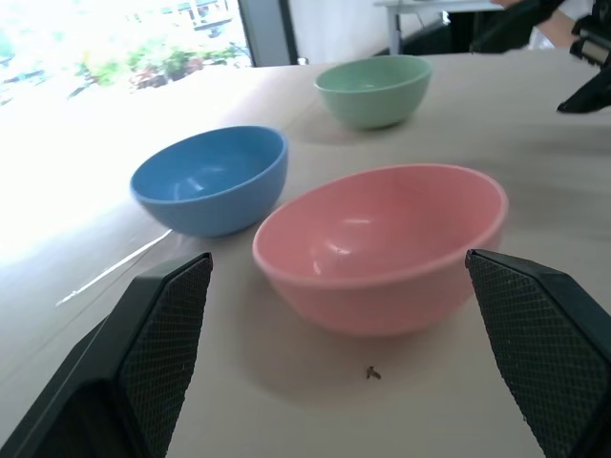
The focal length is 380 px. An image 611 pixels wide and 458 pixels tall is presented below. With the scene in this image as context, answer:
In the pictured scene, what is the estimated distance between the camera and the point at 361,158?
0.375 meters

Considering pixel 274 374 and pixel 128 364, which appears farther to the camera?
pixel 274 374

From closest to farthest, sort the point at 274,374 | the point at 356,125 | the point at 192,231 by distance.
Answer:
the point at 274,374, the point at 192,231, the point at 356,125

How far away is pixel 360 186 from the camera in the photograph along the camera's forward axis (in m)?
0.263

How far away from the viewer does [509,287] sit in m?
0.083

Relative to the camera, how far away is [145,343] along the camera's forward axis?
0.211 ft

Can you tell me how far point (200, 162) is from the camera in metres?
0.373

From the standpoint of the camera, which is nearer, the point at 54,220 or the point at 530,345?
the point at 530,345

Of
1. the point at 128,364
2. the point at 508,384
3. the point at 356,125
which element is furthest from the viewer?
the point at 356,125

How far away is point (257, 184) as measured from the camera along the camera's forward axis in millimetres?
281

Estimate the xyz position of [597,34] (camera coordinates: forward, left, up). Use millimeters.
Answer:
(259, -202, 136)

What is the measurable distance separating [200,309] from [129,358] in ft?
0.107

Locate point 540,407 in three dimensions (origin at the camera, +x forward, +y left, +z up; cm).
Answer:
(7.1, -4.5, -3.4)

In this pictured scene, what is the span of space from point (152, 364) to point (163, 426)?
0.043 feet

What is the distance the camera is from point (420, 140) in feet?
1.266

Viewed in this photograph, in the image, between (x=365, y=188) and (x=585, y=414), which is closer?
(x=585, y=414)

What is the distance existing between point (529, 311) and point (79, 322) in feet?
0.931

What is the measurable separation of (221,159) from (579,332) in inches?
13.61

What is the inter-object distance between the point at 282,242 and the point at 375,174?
3.16 inches

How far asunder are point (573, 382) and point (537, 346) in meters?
0.010

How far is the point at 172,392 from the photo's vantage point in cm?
7.3

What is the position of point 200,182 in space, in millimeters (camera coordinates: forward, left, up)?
(368, 102, 47)

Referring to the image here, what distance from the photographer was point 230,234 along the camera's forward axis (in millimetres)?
313
